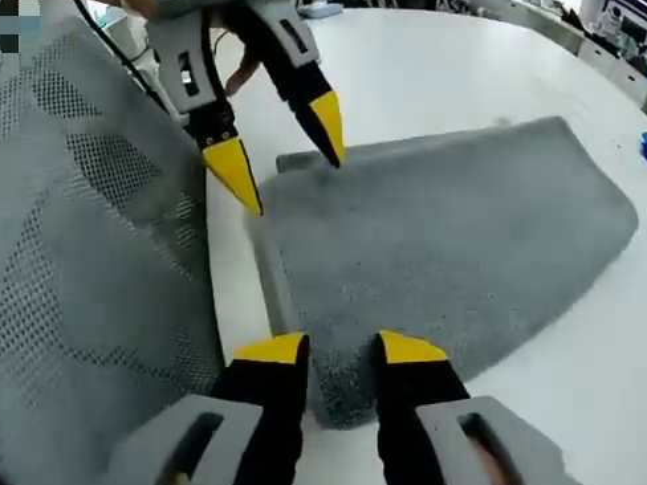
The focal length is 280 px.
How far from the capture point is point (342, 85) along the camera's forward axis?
0.299 metres

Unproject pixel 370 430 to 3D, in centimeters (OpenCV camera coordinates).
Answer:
(2.3, 10.1, 12.4)

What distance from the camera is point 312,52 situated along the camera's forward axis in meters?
0.144

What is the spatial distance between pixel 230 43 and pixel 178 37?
0.451 metres

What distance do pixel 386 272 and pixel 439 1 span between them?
2.745m

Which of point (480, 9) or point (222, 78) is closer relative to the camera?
point (222, 78)

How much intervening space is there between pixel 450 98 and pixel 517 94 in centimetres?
14.5

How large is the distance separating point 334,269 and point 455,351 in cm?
8.3

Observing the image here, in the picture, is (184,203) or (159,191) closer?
(159,191)

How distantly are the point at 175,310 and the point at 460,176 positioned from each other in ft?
0.718

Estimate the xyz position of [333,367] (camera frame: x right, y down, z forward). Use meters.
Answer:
(0.005, 0.065, 0.135)

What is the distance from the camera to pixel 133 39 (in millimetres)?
2380

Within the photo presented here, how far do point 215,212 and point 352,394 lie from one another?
159 mm

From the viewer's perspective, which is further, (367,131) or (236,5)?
(367,131)

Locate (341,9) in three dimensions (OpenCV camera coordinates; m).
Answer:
(0.040, -0.578, 0.522)

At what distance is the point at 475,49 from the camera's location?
0.400 metres

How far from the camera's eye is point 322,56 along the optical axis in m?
0.357

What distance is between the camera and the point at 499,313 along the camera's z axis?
0.137 meters

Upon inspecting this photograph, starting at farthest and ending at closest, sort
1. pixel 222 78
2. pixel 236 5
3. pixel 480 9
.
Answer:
pixel 480 9 > pixel 222 78 > pixel 236 5

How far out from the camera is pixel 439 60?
35.2 cm

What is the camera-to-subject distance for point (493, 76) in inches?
13.01

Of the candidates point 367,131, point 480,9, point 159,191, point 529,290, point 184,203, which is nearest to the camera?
point 529,290

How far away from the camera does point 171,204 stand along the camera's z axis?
185 millimetres
